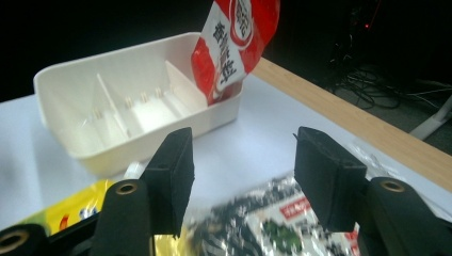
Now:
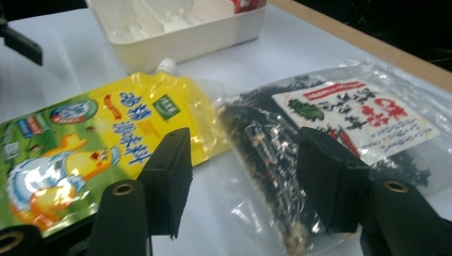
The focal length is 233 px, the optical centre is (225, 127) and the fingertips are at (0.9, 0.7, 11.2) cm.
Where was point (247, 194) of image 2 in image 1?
out of view
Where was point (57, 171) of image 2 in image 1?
out of view
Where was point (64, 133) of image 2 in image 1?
out of view
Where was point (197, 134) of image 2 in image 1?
out of view
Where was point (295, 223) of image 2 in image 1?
out of view
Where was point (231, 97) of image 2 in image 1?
[202, 214]
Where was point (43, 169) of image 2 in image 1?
out of view
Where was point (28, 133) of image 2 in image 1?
out of view
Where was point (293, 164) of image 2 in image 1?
out of view
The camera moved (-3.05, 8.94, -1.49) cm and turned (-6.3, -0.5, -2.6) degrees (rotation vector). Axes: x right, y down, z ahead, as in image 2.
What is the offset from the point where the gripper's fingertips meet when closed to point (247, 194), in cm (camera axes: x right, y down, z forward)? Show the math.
In image 1: out of view, so can't triangulate
Estimated depth ≈ 19.3 cm
Right of the camera = (x - centre x) * depth / focal length = (247 - 225) * 19.3 / 233 = 1.8 cm
Down from the camera = (y - centre y) * depth / focal length = (194 - 127) * 19.3 / 233 = 5.5 cm
Offset = (right, down, depth) - fingertips = (1.8, 5.5, 19.3) - (0.9, 0.7, 11.2) = (0.9, 4.8, 8.1) cm
Between the fingers? no
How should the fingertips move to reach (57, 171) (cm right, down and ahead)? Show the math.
In image 1: out of view, so can't triangulate
Estimated depth ≈ 18.0 cm
Right of the camera ≈ -13.2 cm
Down from the camera ≈ 3.4 cm
Offset = (right, down, depth) - fingertips = (-13.2, 3.4, 18.0) - (0.9, 0.7, 11.2) = (-14.1, 2.7, 6.8) cm
Between the fingers? no
